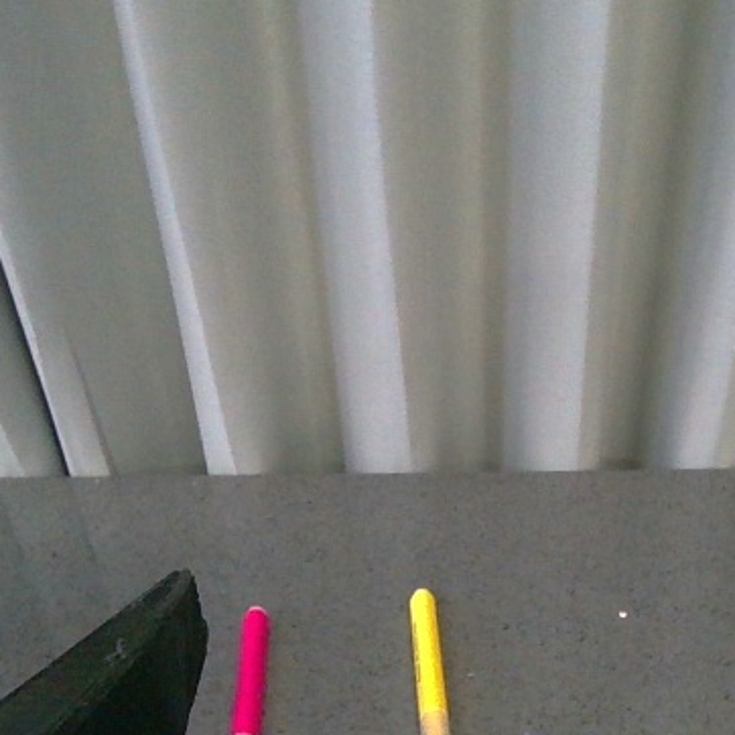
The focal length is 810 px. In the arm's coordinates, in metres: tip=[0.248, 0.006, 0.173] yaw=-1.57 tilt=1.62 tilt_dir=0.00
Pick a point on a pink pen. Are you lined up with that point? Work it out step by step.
Pink pen: pixel (244, 703)
Going straight down, the gripper lands: below the image
Gap right in the image ≈ -0.132 m
Gap up in the image ≈ 0.241 m
Image right, in the arm's axes = (cos(yaw), sin(yaw)) = (cos(-1.57), sin(-1.57)) = (0.001, -1.000)
Image up, in the arm's axes = (-sin(yaw), cos(yaw)) = (1.000, 0.001)
Move = gap right × image right + gap up × image up = -0.132 × (0.001, -1.000) + 0.241 × (1.000, 0.001) = (0.241, 0.132) m
Goal = tip + move = (0.248, 0.006) + (0.241, 0.132) = (0.489, 0.138) m
Distance to move = √(0.241² + 0.132²) = 0.275 m
Lined up (within 0.02 m)? 0.275 ≥ 0.02, so no
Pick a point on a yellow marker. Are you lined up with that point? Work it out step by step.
Yellow marker: pixel (431, 711)
Going straight down, the gripper lands: below the image
Gap right in the image ≈ -0.030 m
Gap up in the image ≈ 0.237 m
Image right, in the arm's axes = (cos(yaw), sin(yaw)) = (cos(-1.57), sin(-1.57)) = (0.001, -1.000)
Image up, in the arm's axes = (-sin(yaw), cos(yaw)) = (1.000, 0.001)
Move = gap right × image right + gap up × image up = -0.030 × (0.001, -1.000) + 0.237 × (1.000, 0.001) = (0.237, 0.030) m
Goal = tip + move = (0.248, 0.006) + (0.237, 0.030) = (0.485, 0.036) m
Distance to move = √(0.237² + 0.030²) = 0.239 m
Lined up (within 0.02 m)? 0.239 ≥ 0.02, so no
